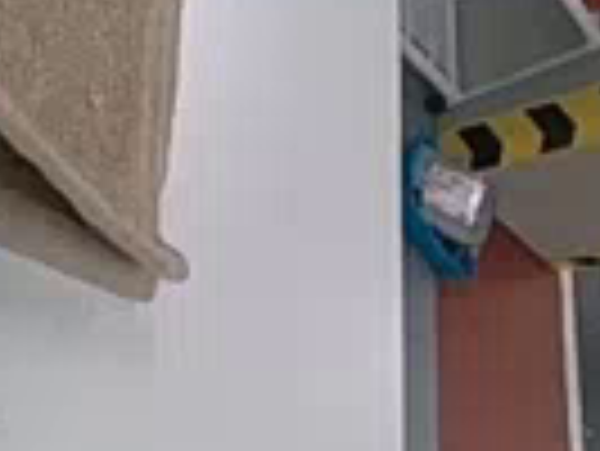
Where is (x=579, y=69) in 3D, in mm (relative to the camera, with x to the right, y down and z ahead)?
(670, -372, 2337)

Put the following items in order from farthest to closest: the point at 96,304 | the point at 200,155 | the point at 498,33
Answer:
the point at 498,33
the point at 200,155
the point at 96,304

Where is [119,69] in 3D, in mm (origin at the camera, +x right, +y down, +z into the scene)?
(-60, -52, 331)

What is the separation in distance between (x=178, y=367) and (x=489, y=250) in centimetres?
253.1

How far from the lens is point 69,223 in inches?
11.80

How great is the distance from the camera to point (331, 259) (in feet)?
1.43

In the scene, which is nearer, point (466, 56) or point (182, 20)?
point (182, 20)

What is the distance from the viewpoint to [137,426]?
1.036 feet

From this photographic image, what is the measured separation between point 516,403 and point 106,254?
8.445 ft

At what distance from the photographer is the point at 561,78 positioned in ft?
7.74

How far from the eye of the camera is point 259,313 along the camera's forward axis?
38.3 cm

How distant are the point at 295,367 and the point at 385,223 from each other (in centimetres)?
11.3

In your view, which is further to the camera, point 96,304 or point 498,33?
point 498,33

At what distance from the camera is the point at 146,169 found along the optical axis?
12.91 inches

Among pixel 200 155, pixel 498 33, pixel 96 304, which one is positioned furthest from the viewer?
pixel 498 33

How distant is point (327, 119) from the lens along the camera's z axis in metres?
0.46

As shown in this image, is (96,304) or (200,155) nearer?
(96,304)

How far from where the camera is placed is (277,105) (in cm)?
42.8

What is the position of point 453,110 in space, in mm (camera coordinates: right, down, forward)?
(394, -294, 2514)

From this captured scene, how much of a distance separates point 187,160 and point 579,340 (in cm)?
310.3

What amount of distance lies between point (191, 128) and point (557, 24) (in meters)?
2.20

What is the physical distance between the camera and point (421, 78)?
8.275 ft

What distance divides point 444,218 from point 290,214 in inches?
73.29
